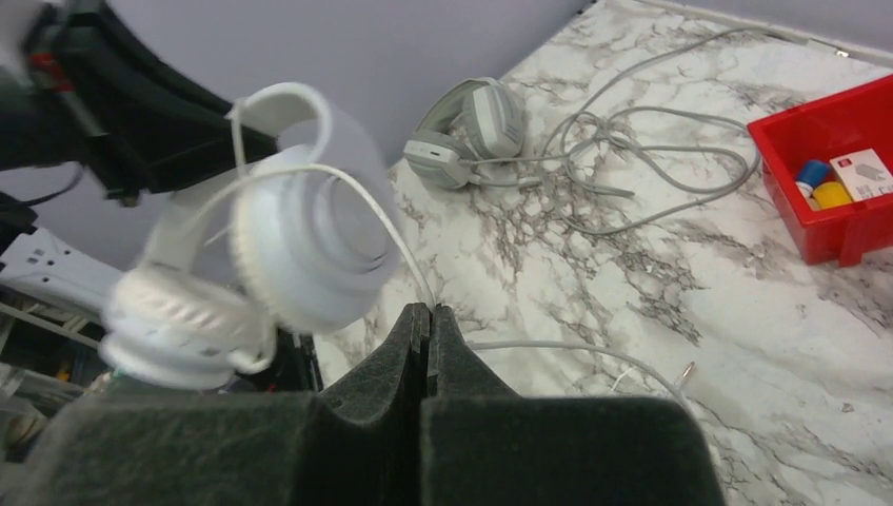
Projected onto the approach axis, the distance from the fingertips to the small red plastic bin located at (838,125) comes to 25.4cm.
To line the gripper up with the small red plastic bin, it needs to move 34.2cm to the right.
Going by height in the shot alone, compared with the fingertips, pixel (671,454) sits lower.
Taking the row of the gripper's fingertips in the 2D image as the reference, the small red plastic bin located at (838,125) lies above it.
